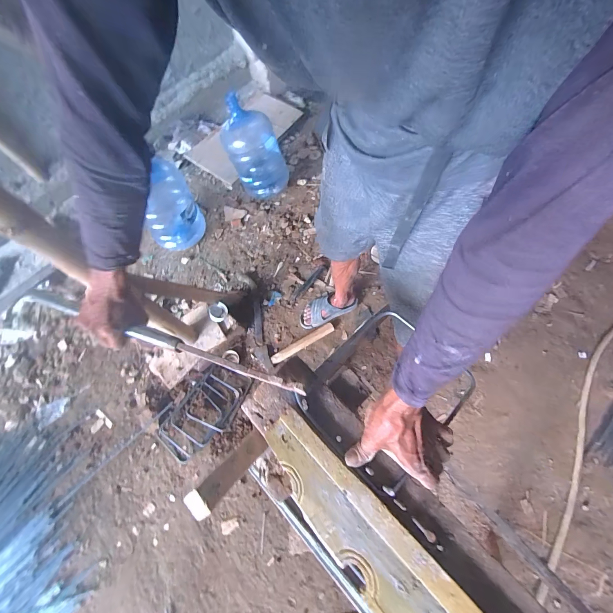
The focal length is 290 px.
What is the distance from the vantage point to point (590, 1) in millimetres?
144

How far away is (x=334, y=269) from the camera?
1.111 metres

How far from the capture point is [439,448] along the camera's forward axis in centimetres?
38.1

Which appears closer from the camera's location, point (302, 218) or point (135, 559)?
point (135, 559)

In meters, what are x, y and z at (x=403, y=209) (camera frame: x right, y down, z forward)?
(0.166, -0.166, 0.498)

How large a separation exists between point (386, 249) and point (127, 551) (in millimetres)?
1300

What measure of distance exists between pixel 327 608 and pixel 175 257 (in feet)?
5.279

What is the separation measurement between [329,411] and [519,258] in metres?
0.302

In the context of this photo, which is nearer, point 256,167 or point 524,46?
point 524,46

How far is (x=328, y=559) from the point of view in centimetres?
53.6

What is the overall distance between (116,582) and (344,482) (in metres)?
1.148

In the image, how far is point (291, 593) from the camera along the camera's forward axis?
2.997 ft

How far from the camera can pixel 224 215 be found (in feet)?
5.708

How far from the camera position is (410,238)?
553mm

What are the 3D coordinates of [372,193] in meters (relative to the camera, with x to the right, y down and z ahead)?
(0.119, -0.204, 0.525)

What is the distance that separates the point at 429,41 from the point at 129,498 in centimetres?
144.1

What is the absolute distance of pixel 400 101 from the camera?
0.263 meters

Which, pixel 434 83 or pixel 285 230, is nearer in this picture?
pixel 434 83

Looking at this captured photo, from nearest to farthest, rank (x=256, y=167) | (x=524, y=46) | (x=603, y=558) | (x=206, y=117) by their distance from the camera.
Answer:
(x=524, y=46) < (x=603, y=558) < (x=256, y=167) < (x=206, y=117)

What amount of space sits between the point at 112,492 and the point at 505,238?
144.8 centimetres

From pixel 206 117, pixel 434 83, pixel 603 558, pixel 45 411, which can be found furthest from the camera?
pixel 206 117

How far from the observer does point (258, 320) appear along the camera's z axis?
1.371 meters

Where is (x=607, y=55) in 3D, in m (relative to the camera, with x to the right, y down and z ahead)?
(0.154, -0.129, 0.149)
